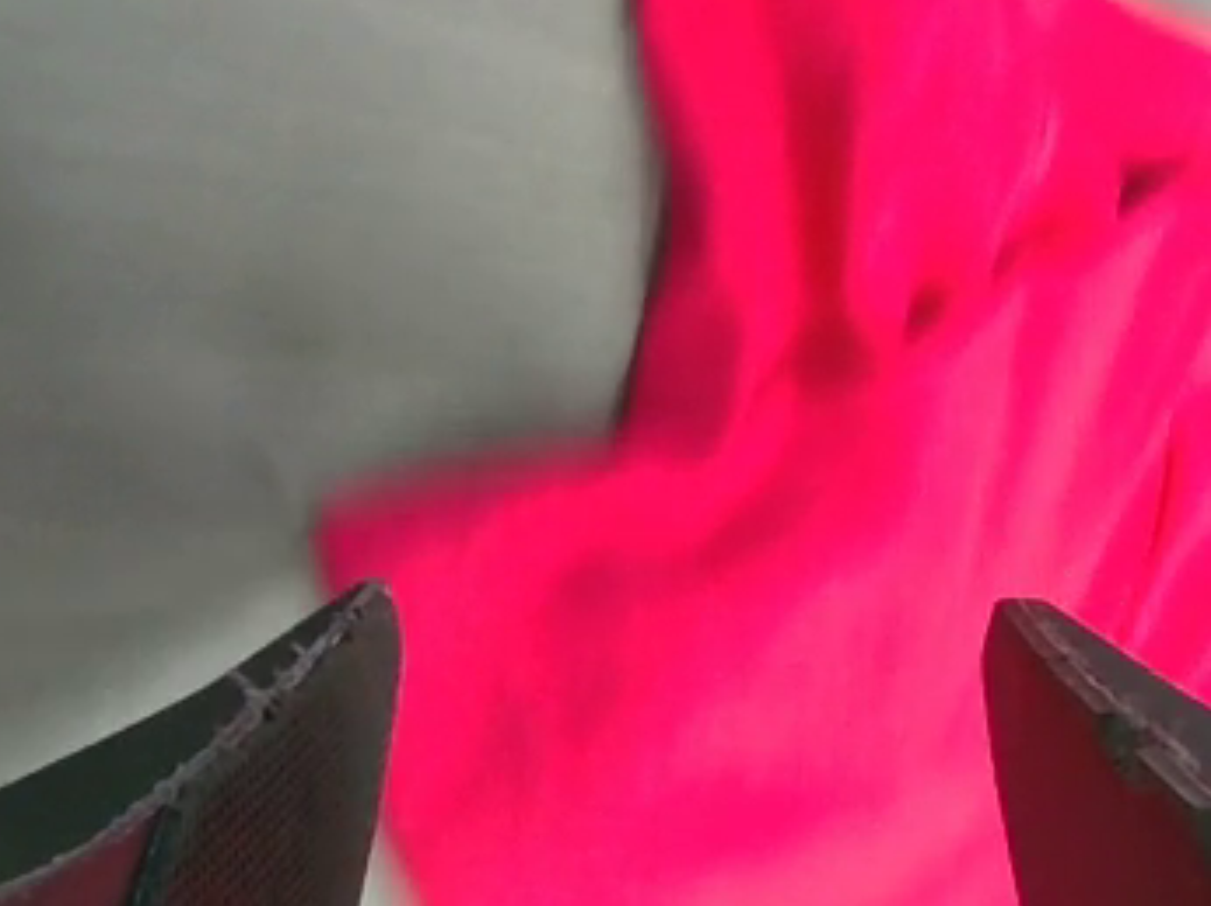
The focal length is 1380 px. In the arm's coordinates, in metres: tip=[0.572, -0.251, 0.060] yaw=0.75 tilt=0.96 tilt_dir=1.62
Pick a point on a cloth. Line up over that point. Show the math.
Cloth: pixel (1034, 260)
Spot straight below the gripper: (519, 549)
Offset right in the image ≈ 0.097 m
Offset up in the image ≈ 0.032 m
Image right, in the arm's axes = (cos(yaw), sin(yaw)) = (cos(0.75), sin(0.75)) = (0.732, 0.682)
Image up, in the arm's axes = (-sin(yaw), cos(yaw)) = (-0.682, 0.732)
Move = offset right × image right + offset up × image up = 0.097 × (0.732, 0.682) + 0.032 × (-0.682, 0.732) = (0.049, 0.090) m
New position = tip + move = (0.572, -0.251) + (0.049, 0.090) = (0.621, -0.161) m
Distance to move = √(0.049² + 0.090²) = 0.102 m
Already lined up (within 0.02 m)? 0.102 ≥ 0.02, so no
